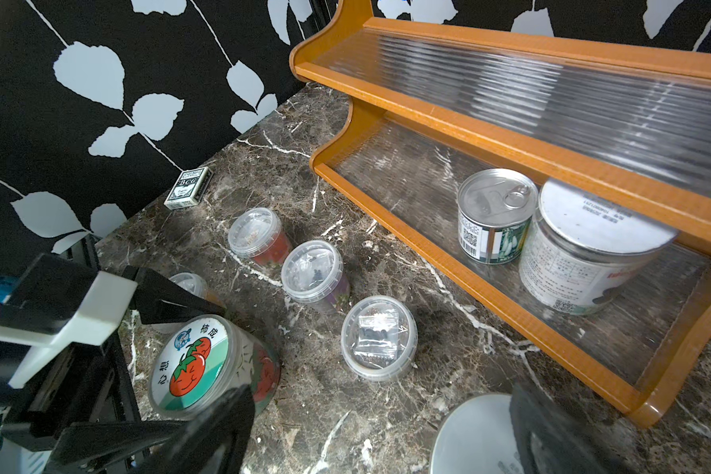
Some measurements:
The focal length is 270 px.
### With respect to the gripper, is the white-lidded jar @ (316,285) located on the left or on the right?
Left.

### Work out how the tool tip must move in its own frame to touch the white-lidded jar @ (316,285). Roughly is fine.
Left: 7 cm; down: 8 cm; forward: 17 cm.

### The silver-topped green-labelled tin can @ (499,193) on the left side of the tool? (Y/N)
N.

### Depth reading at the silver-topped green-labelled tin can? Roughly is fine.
27 cm.

